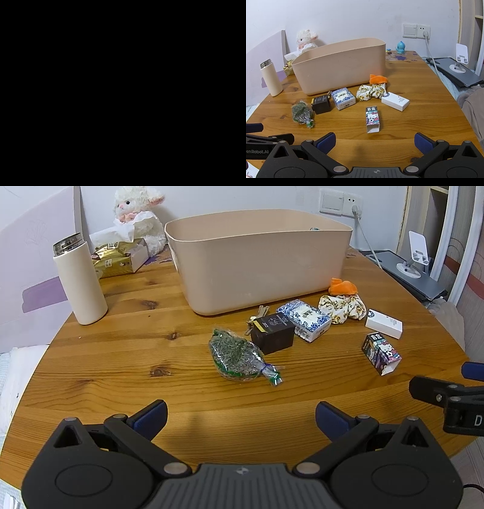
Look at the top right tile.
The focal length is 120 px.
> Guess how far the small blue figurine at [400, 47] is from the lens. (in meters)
0.589
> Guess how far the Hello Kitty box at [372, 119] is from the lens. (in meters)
0.221
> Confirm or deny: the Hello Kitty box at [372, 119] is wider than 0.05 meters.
no
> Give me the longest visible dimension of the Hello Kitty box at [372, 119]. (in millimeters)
52
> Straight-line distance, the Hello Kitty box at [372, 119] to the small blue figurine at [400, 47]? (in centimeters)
51.0
